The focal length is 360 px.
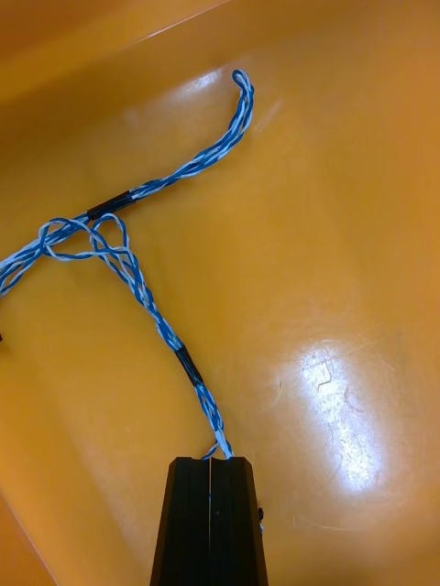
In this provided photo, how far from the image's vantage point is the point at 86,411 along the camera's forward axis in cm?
16.8

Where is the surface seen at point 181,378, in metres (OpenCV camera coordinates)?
(-0.014, 0.040, 0.167)

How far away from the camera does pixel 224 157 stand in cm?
14.9

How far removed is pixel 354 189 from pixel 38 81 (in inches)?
5.32

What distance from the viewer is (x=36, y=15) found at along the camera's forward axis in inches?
5.36

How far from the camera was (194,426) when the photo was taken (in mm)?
172

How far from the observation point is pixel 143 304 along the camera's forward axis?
0.522 ft

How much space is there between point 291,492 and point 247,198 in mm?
145

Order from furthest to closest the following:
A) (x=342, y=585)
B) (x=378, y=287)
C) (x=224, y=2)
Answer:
(x=342, y=585)
(x=378, y=287)
(x=224, y=2)

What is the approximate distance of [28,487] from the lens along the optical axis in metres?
0.175

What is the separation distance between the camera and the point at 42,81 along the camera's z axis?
0.141 metres

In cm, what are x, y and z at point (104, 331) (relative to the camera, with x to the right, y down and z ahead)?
(-4.8, 1.7, 16.1)

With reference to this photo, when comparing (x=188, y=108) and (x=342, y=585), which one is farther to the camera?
(x=342, y=585)

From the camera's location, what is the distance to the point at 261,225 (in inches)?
6.09

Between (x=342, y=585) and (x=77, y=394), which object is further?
(x=342, y=585)

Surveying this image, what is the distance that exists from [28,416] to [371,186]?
0.609 ft

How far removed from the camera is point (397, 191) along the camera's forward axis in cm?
15.4

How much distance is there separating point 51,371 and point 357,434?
5.84 inches

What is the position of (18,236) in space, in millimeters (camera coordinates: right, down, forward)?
(-82, -24, 153)

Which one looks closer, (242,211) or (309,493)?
(242,211)

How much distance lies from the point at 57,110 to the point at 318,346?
15.0cm

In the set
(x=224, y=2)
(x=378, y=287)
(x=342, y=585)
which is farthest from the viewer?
(x=342, y=585)
